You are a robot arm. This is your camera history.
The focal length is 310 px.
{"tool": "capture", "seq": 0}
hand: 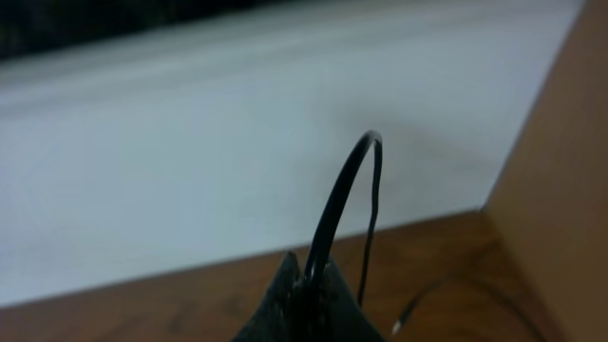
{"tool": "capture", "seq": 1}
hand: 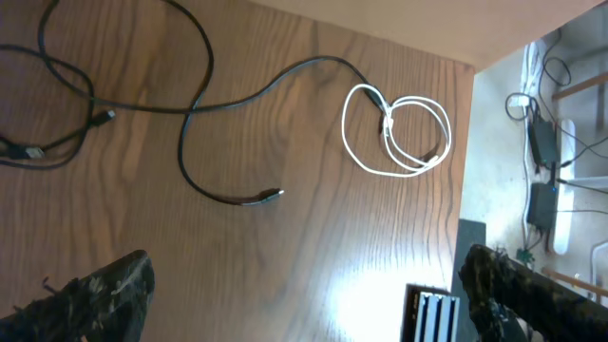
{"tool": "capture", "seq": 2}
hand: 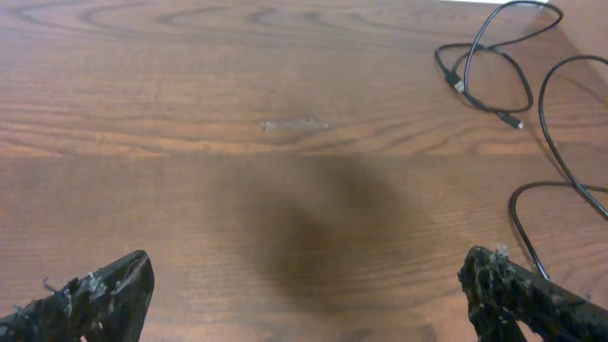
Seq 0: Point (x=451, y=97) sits 37.3 cm from the camera.
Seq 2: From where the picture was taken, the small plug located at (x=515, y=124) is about 40.8 cm away.
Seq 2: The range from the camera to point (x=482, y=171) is 36.5 cm.
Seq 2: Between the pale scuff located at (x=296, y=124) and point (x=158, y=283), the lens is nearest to point (x=158, y=283).
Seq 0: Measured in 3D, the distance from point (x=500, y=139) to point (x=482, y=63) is 14.4 cm.
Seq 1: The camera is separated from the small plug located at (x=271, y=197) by 40.1 cm.
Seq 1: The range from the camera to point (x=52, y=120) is 37.0 cm.
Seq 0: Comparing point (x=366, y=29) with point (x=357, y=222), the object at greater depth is point (x=357, y=222).
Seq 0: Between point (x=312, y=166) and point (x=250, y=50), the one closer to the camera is point (x=250, y=50).
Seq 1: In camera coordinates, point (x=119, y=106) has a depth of 38.3 cm.
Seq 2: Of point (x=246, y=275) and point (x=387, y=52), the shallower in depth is point (x=246, y=275).
